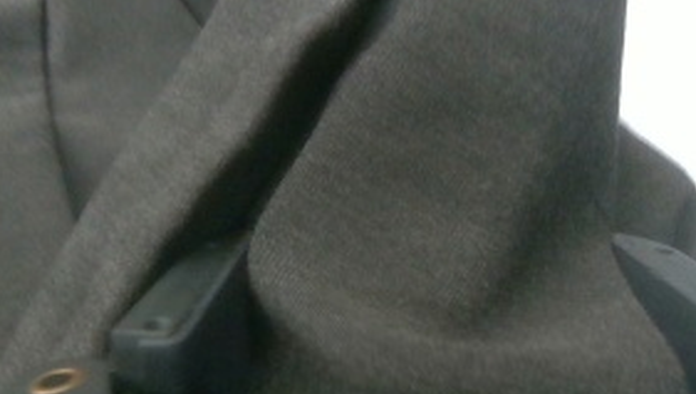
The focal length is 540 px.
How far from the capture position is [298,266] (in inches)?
3.44

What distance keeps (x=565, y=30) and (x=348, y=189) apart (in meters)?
0.05

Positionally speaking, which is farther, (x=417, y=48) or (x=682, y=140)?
(x=682, y=140)

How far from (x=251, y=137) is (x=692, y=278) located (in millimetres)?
76

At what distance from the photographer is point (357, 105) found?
0.300 feet

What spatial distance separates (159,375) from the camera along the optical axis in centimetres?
6.7

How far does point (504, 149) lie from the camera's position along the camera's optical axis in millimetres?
87

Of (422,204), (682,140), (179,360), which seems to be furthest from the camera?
(682,140)

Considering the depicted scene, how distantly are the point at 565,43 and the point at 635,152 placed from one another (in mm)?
48

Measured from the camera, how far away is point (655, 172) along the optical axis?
0.408 feet

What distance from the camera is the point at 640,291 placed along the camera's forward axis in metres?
0.08

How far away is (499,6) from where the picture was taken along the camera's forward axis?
92mm

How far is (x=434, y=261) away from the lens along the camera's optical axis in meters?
0.08

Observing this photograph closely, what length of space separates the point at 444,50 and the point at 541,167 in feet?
0.08

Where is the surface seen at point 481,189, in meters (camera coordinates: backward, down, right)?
(-0.086, -0.001, 0.022)

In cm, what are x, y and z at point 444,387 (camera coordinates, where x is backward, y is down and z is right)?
(-7.1, 2.6, 1.3)

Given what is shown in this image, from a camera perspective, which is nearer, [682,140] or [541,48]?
[541,48]

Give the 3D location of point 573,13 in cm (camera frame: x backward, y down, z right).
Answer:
(-9.2, -3.1, 3.9)

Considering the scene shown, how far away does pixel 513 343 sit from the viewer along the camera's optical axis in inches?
2.93

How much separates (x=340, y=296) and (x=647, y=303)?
49 millimetres

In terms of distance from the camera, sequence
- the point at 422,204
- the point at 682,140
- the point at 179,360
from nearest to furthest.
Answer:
the point at 179,360, the point at 422,204, the point at 682,140
